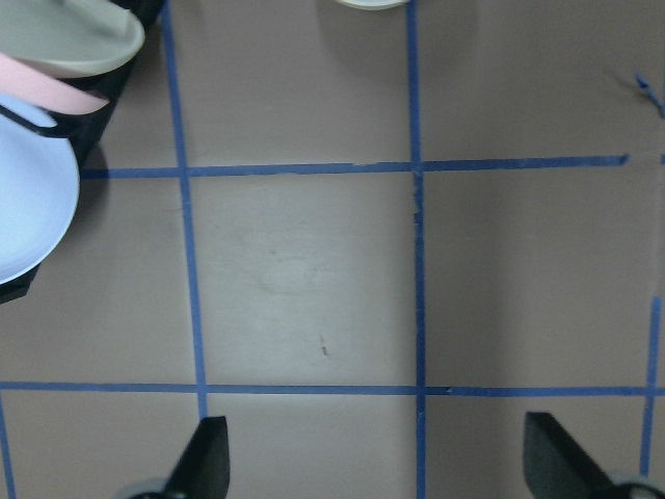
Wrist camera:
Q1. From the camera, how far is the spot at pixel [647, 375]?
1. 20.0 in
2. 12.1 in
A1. 1.

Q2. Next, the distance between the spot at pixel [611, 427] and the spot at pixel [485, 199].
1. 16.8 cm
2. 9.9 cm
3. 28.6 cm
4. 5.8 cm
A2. 3.

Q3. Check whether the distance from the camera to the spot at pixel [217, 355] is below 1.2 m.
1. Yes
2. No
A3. 1.

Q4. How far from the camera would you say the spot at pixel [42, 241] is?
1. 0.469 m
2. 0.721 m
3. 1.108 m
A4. 1.

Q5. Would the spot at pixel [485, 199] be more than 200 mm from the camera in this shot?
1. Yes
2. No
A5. 1.

